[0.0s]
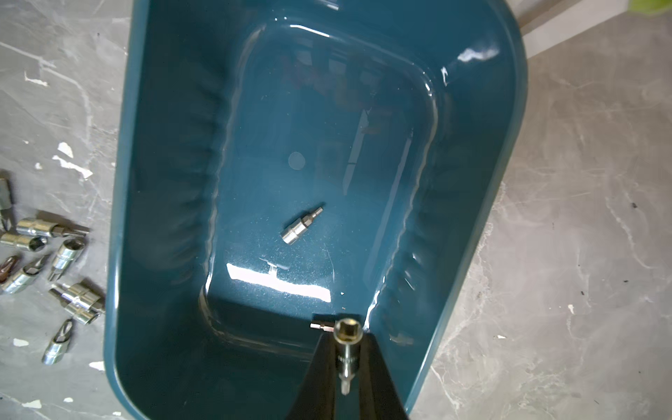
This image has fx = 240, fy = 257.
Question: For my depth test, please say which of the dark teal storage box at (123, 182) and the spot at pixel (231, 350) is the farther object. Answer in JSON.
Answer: {"answer": "spot at pixel (231, 350)"}

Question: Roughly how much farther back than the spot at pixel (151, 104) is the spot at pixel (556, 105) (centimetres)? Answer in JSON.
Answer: {"answer_cm": 7.2}

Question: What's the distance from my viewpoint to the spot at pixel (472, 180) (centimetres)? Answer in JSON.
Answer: {"answer_cm": 12.3}

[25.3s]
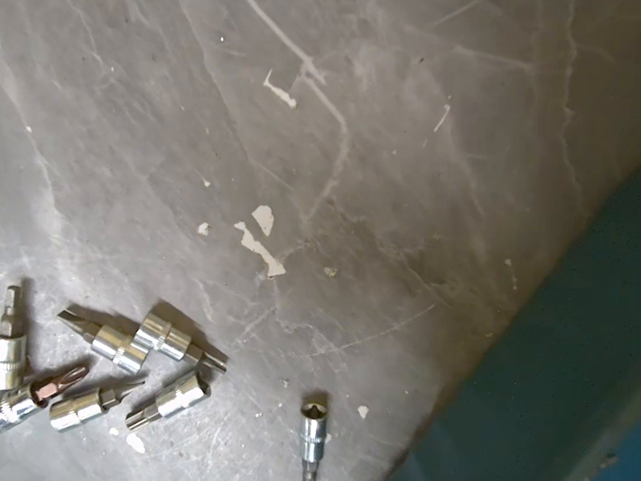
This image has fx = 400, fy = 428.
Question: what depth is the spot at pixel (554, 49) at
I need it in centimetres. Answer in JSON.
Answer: {"answer_cm": 15.5}

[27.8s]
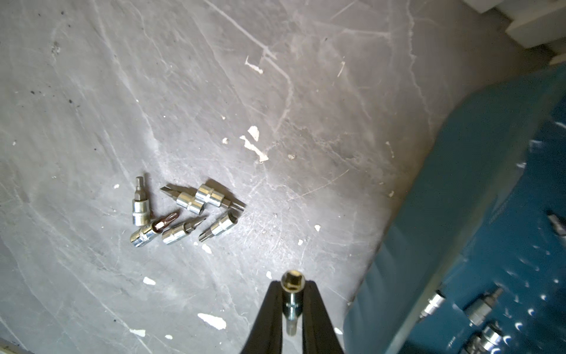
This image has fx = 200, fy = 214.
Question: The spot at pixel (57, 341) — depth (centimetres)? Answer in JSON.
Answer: {"answer_cm": 18.5}

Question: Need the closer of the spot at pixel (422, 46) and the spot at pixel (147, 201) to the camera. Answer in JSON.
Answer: {"answer": "spot at pixel (422, 46)"}

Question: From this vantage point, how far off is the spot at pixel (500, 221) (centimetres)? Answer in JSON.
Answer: {"answer_cm": 14.9}

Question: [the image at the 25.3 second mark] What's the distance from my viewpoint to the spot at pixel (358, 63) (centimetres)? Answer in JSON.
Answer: {"answer_cm": 14.2}

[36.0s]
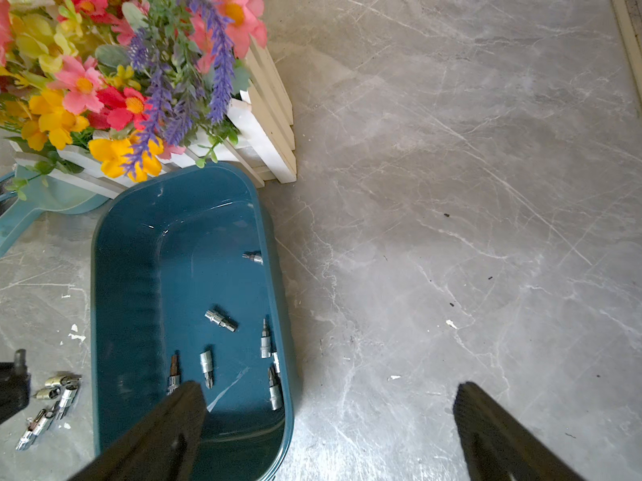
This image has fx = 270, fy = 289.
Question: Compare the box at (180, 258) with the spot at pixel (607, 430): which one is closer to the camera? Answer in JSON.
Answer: {"answer": "spot at pixel (607, 430)"}

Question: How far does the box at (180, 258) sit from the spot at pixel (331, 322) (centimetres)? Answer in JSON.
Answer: {"answer_cm": 18.1}

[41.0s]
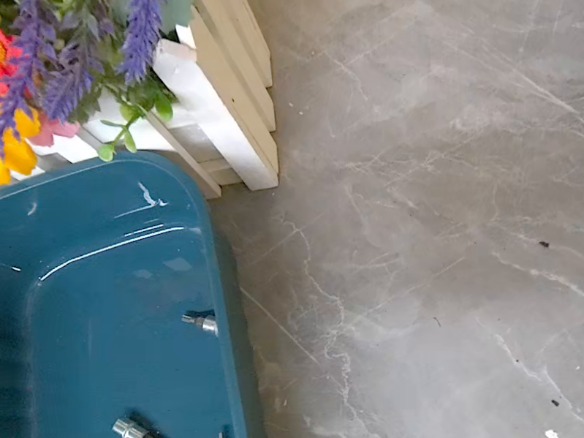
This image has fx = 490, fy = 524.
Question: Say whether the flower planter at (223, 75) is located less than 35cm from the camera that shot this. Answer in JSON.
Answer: {"answer": true}

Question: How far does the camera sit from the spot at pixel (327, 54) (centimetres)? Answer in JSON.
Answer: {"answer_cm": 33.7}

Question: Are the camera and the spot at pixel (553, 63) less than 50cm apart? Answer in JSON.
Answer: {"answer": true}

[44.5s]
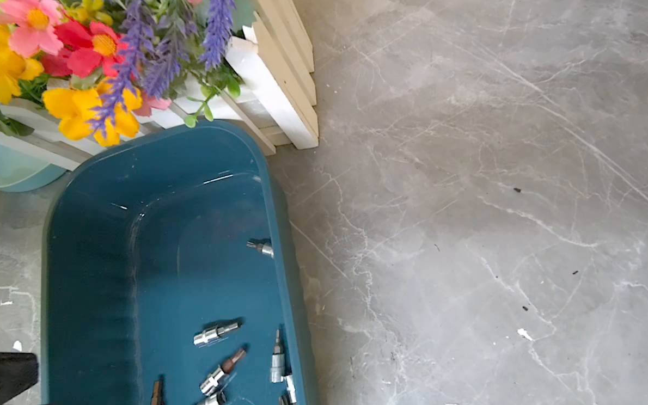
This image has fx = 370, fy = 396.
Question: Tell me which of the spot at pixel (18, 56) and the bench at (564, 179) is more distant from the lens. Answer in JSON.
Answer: {"answer": "bench at (564, 179)"}

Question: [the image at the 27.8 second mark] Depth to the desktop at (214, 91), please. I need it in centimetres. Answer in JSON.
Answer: {"answer_cm": 13.4}

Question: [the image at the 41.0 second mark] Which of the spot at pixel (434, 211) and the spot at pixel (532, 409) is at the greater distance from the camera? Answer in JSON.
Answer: {"answer": "spot at pixel (434, 211)"}

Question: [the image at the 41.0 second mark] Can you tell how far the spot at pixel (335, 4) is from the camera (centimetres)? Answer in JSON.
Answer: {"answer_cm": 34.8}

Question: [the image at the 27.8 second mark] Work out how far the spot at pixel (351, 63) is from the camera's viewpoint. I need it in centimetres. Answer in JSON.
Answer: {"answer_cm": 12.9}

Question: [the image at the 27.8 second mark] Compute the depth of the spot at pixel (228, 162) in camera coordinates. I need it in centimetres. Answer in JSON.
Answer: {"answer_cm": 14.5}

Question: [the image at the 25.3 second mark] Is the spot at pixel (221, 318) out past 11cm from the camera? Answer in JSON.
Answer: {"answer": true}

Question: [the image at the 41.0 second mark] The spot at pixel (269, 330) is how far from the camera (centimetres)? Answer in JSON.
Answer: {"answer_cm": 28.6}

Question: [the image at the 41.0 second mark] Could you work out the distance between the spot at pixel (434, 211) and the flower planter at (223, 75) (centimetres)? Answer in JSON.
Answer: {"answer_cm": 13.4}

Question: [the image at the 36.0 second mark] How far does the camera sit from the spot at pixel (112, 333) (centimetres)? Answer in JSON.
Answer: {"answer_cm": 24.8}

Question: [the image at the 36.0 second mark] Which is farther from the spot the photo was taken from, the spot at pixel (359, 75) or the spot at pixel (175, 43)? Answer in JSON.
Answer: {"answer": "spot at pixel (359, 75)"}

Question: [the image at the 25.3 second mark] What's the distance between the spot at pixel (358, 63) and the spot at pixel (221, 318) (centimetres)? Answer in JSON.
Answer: {"answer_cm": 9.5}

